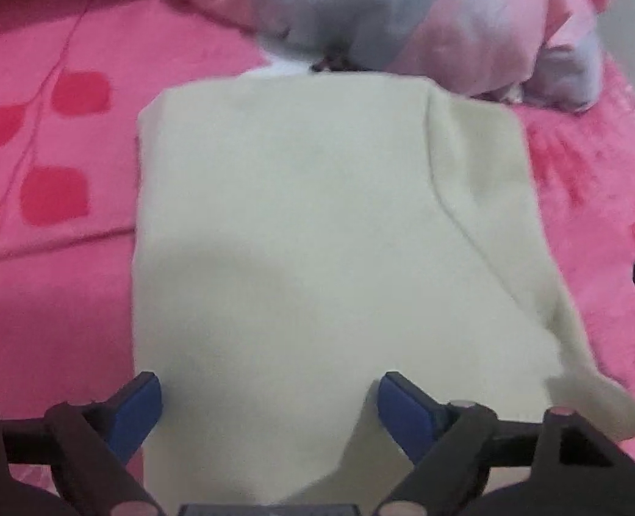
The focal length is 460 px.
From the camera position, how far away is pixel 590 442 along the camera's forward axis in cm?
7.6

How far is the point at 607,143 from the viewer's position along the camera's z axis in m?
0.475

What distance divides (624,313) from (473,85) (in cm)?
24.5

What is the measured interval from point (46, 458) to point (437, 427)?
0.093 meters

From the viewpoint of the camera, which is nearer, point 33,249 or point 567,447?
point 567,447

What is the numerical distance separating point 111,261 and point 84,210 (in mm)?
35

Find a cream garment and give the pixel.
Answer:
(326, 253)

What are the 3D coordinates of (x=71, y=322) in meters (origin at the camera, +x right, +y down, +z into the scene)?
(-0.118, 0.031, 0.195)

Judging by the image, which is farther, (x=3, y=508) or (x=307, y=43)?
(x=307, y=43)

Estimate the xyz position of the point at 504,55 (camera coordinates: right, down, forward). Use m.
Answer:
(0.161, -0.170, 0.335)

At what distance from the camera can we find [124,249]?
0.223 meters

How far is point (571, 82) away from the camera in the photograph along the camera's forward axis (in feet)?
1.397

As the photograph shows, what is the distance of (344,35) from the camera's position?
0.336 metres

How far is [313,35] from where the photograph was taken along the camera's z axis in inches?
13.38

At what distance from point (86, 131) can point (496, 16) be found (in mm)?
314

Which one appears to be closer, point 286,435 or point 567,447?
point 567,447

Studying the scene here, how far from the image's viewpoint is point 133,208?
233 mm

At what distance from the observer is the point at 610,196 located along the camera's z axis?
41.9 cm
